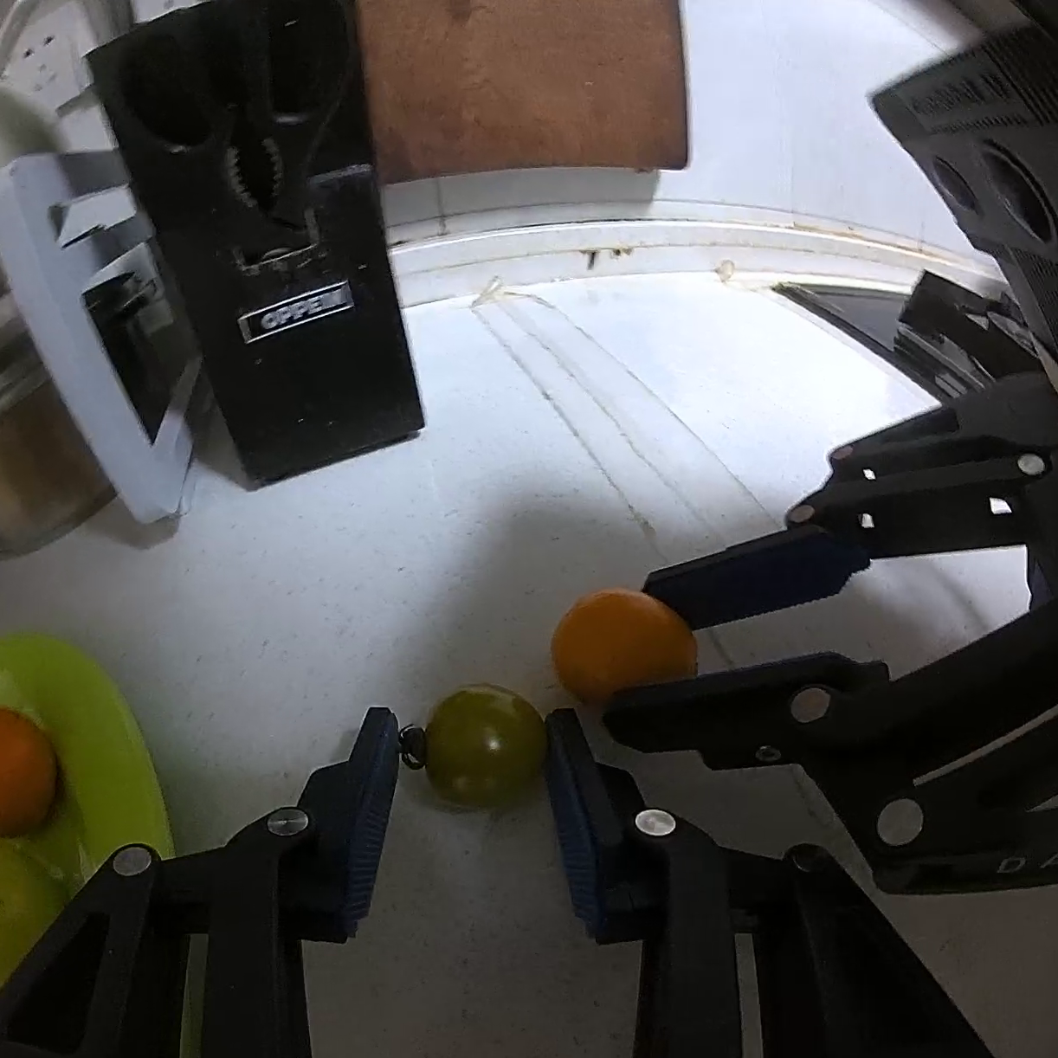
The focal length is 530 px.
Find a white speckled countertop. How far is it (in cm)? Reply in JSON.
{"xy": [389, 564], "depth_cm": 17.6}
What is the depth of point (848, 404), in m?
0.217
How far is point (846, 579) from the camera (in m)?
0.100
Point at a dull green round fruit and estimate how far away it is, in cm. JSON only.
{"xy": [485, 746], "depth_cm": 10.5}
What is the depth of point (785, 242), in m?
0.345
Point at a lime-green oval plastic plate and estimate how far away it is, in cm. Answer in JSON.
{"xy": [126, 763], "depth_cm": 11.5}
